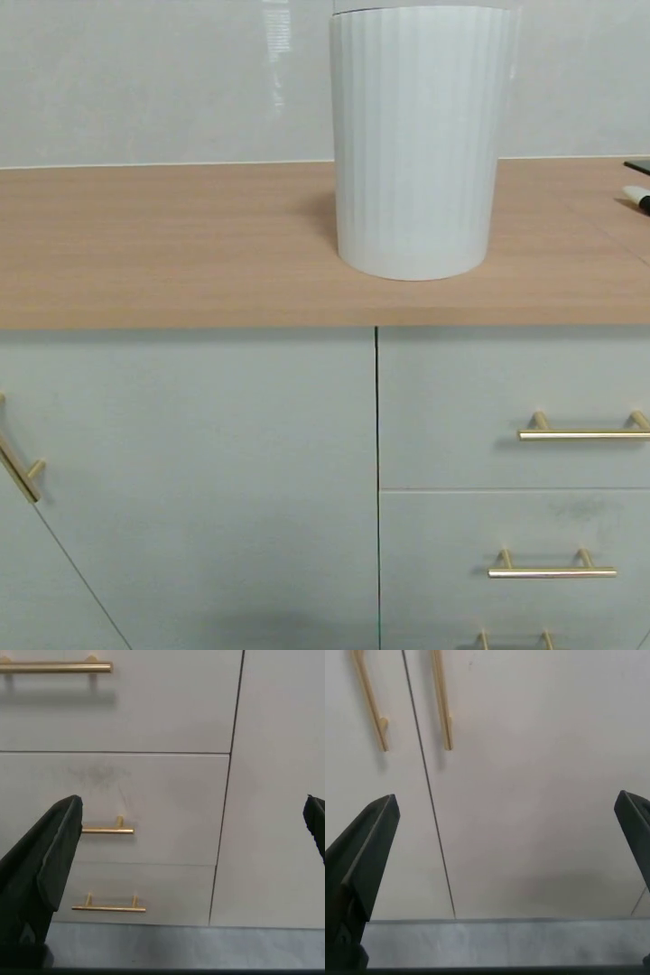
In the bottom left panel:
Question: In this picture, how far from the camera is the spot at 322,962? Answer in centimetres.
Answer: roughly 65.9cm

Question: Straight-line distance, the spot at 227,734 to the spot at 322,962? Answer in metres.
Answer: roughly 0.621m

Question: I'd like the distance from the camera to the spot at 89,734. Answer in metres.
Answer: roughly 0.348m

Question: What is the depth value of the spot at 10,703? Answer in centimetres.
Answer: roughly 33.0cm

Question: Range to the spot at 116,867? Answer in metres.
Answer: roughly 0.527m

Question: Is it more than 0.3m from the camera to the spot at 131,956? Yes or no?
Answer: yes

